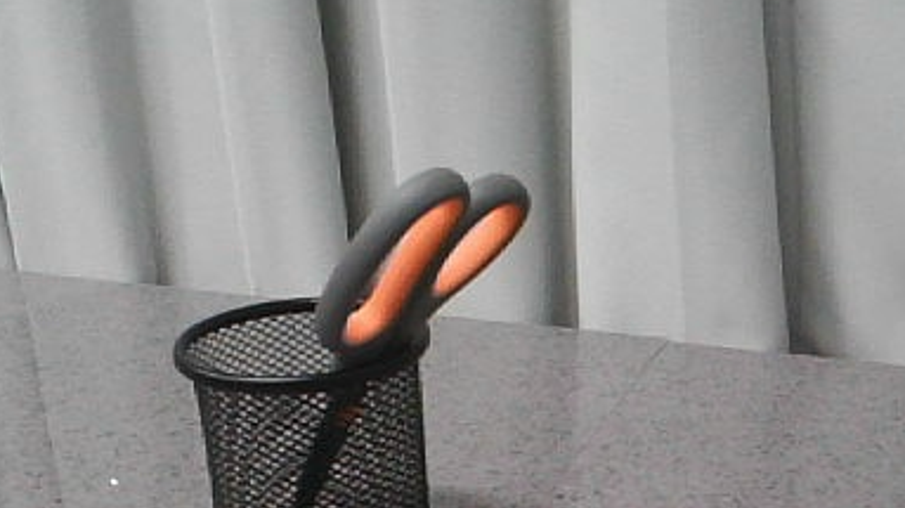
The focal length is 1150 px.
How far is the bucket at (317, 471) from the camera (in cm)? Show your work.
Actual span ≈ 7.6 cm
Edge pixels: (207, 465), (425, 457)
Apparent span = √((425 − 207)² + (465 − 457)²) = 218 px
Distance from the camera = focal length × actual span ÷ apparent span = 1150 × 7.6 ÷ 218 = 40.1 cm
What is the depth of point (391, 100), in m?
0.698
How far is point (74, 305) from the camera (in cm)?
76.6
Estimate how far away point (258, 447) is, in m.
0.386
